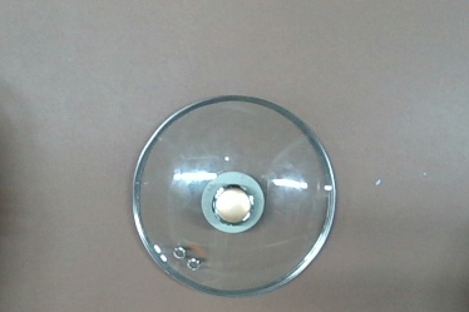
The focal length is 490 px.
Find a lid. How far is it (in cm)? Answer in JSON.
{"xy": [233, 201], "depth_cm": 52.1}
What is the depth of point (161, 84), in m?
0.569
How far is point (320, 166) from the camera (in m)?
0.575
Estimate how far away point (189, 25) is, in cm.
56.0
